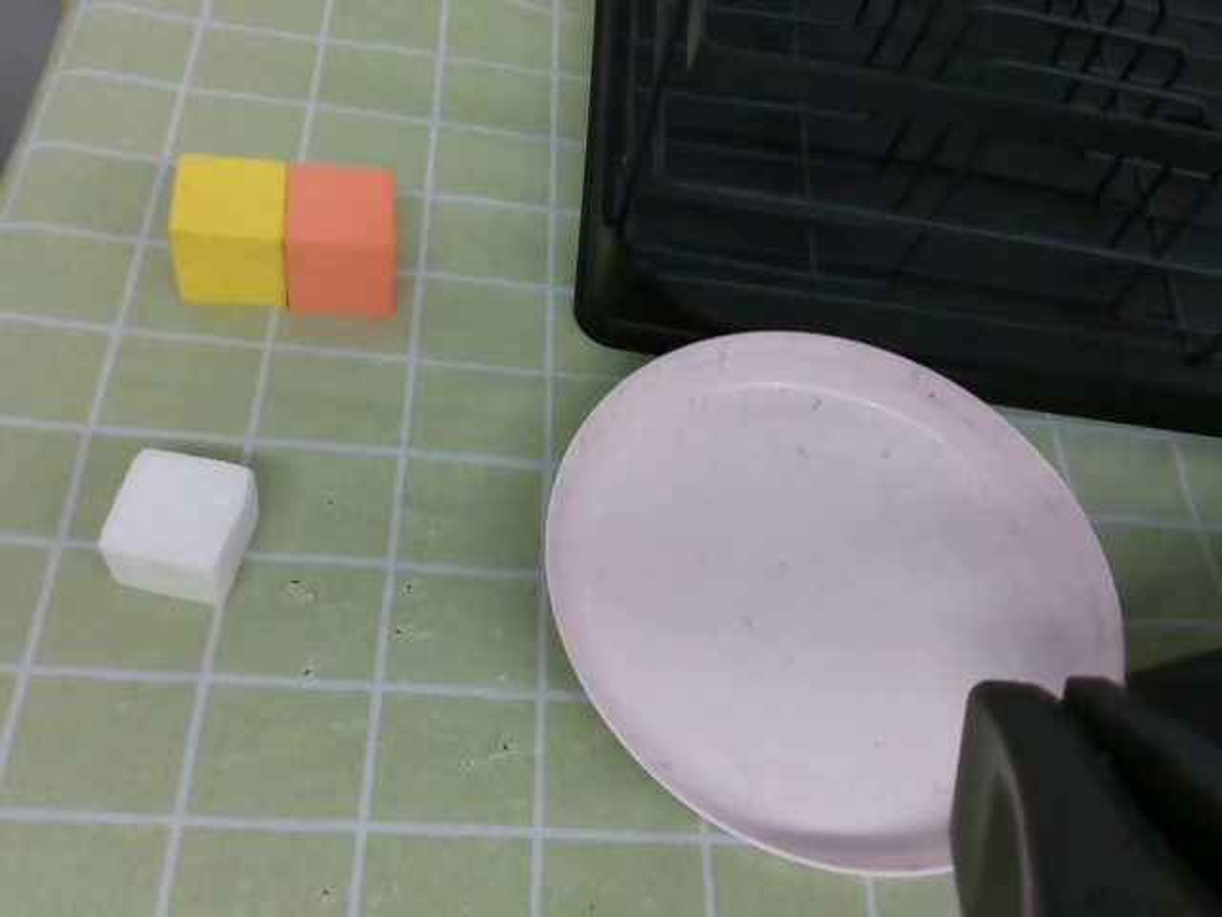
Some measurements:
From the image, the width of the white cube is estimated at 40 mm.
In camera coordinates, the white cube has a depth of 334 mm.
